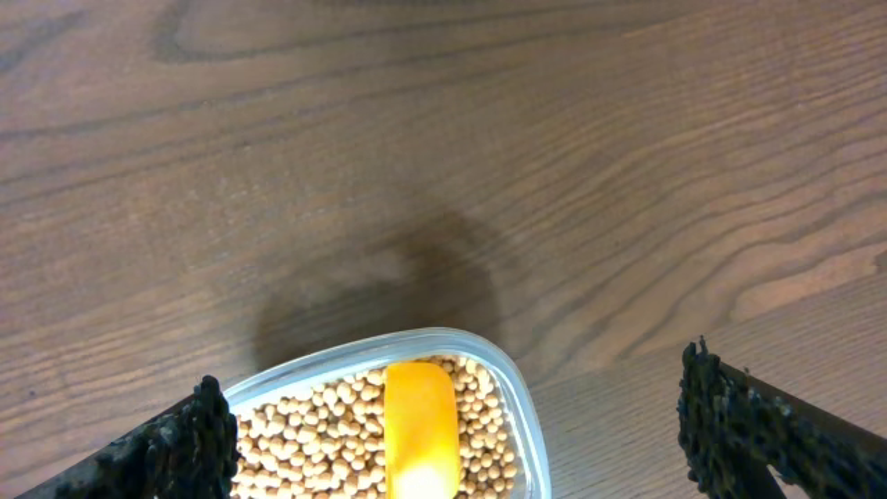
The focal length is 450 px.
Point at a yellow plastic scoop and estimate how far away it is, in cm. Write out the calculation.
Position in the image: (423, 463)
Endpoints: (384, 431), (458, 429)
Span in pixels = sqrt((458 - 384)^2 + (431 - 429)^2) = 74 px
Actual span ≈ 3.2 cm
Distance = focal length * actual span / span in pixels = 450 * 3.2 / 74 = 19.5 cm
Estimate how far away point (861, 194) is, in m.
0.305
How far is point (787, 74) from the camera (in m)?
0.296
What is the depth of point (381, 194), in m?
0.271
